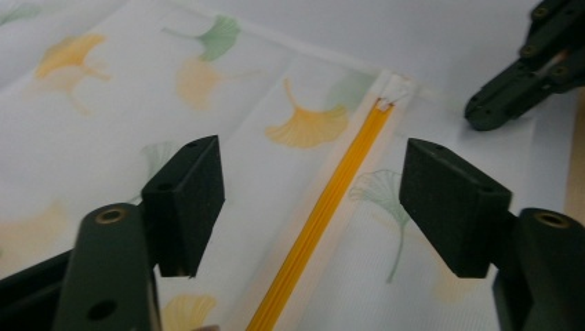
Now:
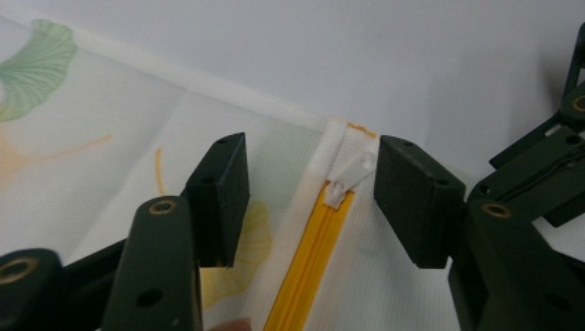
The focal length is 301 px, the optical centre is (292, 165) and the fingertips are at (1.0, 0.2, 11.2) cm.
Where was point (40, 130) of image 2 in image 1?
[225, 65]
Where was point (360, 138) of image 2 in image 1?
[399, 79]
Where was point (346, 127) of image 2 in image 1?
[392, 74]
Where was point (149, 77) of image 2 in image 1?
[279, 45]
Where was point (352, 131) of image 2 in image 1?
[395, 76]
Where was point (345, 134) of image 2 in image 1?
[390, 78]
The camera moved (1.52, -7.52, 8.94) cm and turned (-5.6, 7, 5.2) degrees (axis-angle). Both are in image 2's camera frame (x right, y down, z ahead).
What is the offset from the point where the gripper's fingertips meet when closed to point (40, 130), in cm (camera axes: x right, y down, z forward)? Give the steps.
In image 1: (225, 65)
Lens distortion: small
With the camera's turn undone = (225, 65) rotated by (5.6, -7, -5.2) degrees = (171, 35)
Disparity in x = 171 - 40 = 131 px
Pixels from centre = 171 - 292 = -121 px
Depth = (focal length * move right - pixels from centre * move ahead) / disparity = (301 * 1.52 - (-121) * 8.94) / 131 = (457.52 - (-1081.74)) / 131 = 1539.26 / 131 = 11.8 cm
Right of the camera = (x - centre x) * depth / focal length = (40 - 292) * 11.8 / 301 = -9.9 cm
Down from the camera = (y - centre y) * depth / focal length = (130 - 165) * 11.8 / 301 = -1.4 cm
Offset = (right, down, depth) - fingertips = (-9.9, -1.4, 11.8) - (1.0, 0.2, 11.2) = (-10.9, -1.6, 0.6) cm
If I closed now, would that point be between the fingertips? no
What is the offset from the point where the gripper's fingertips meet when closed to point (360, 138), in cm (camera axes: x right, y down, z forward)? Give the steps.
In image 1: (399, 79)
Lens distortion: small
With the camera's turn undone = (399, 79) rotated by (5.6, -7, -5.2) degrees = (353, 42)
Disparity in y = 42 - 138 = -96 px
Pixels from centre = 42 - 165 = -123 px
Depth = (focal length * move down - pixels from centre * move ahead) / disparity = (301 * (-7.52) - (-123) * 8.94) / (-96) = (-2263.52 - (-1099.62)) / (-96) = -1163.9 / (-96) = 12.1 cm
Right of the camera = (x - centre x) * depth / focal length = (360 - 292) * 12.1 / 301 = 2.7 cm
Down from the camera = (y - centre y) * depth / focal length = (138 - 165) * 12.1 / 301 = -1.1 cm
Offset = (right, down, depth) - fingertips = (2.7, -1.1, 12.1) - (1.0, 0.2, 11.2) = (1.7, -1.3, 0.9) cm
If I closed now, would that point be between the fingertips? maybe
